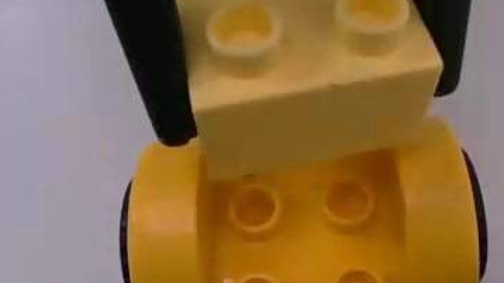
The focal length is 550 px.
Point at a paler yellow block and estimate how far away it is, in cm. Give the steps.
Location: (314, 62)
Endpoints: (187, 54), (420, 18)
Size in the image = sqrt((420 - 187)^2 + (54 - 18)^2) = 236 px
True size ≈ 3.0 cm
Distance = focal length * true size / size in the image = 550 * 3.0 / 236 = 7.0 cm
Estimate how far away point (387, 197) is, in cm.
9.1
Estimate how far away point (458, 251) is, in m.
0.08
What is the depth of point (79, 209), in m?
0.12
